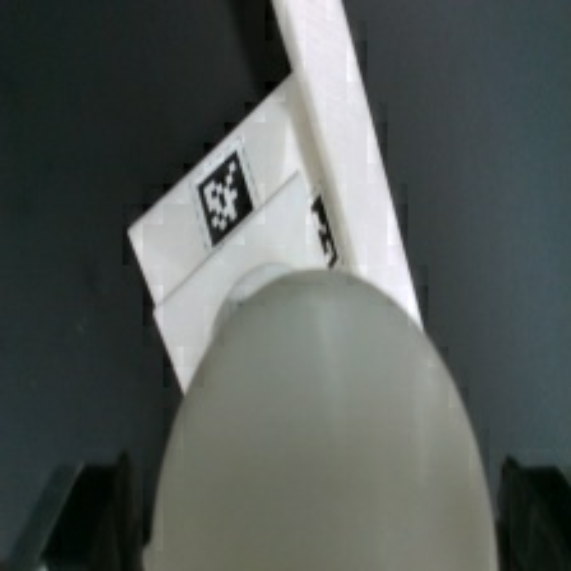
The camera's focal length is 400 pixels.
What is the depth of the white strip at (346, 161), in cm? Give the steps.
Physical size ≈ 2.4 cm
Endpoints: (325, 167), (379, 152)
Size in pixels = √((379 - 325)² + (167 - 152)²) = 56 px
Distance = focal length · physical size / size in pixels = 400 · 2.4 / 56 = 17.1 cm
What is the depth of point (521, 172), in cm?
21.8
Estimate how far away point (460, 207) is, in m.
0.215
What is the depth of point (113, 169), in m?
0.187
